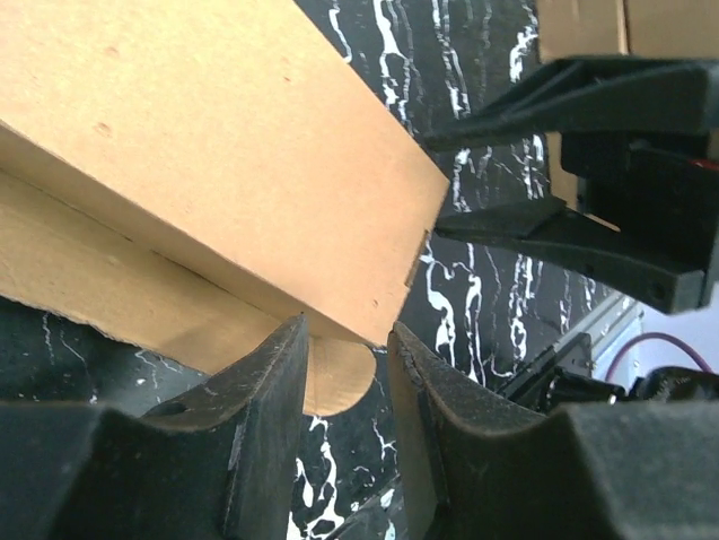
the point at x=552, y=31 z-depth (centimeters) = 37.0
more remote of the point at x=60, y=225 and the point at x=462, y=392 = point at x=60, y=225
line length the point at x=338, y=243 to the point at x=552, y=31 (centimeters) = 31.9
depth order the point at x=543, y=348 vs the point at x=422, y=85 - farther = point at x=543, y=348
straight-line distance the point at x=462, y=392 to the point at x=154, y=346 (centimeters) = 12.5
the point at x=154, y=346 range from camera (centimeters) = 16.4
